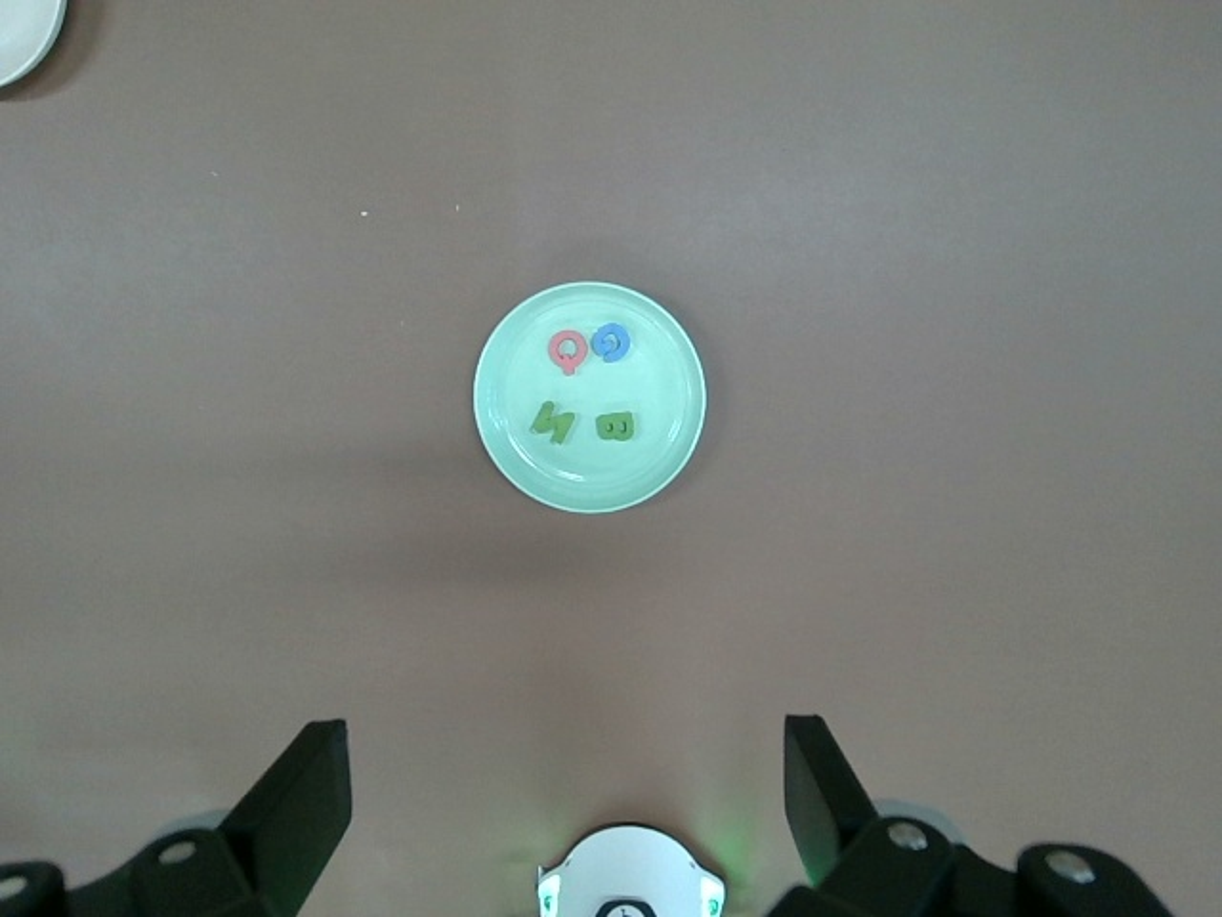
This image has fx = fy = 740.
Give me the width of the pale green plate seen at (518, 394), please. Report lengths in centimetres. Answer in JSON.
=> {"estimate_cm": 19.9}
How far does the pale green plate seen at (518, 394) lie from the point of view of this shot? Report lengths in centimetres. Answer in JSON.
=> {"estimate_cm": 65.3}
